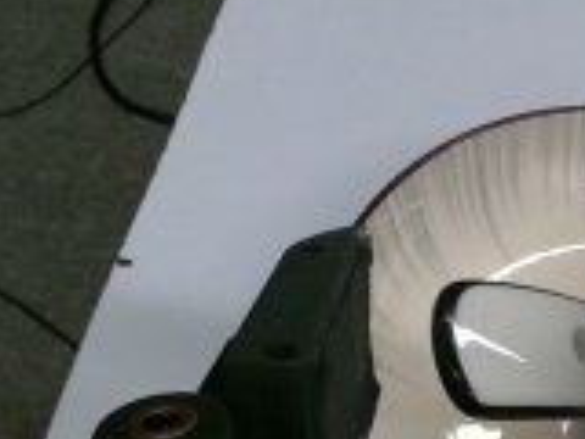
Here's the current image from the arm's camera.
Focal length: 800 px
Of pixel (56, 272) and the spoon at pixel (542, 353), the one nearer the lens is the spoon at pixel (542, 353).
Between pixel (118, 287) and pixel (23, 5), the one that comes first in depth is pixel (118, 287).
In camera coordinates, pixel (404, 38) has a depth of 10.2 inches.
